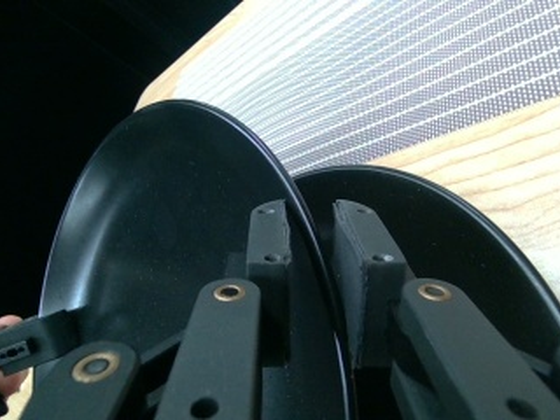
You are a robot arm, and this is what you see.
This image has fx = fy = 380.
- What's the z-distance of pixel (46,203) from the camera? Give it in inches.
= 47.2
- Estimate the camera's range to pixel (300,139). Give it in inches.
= 10.9
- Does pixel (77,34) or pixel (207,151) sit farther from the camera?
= pixel (77,34)
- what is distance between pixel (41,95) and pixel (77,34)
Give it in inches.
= 9.8
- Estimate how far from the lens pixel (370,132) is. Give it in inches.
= 8.9
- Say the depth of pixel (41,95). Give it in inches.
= 46.6
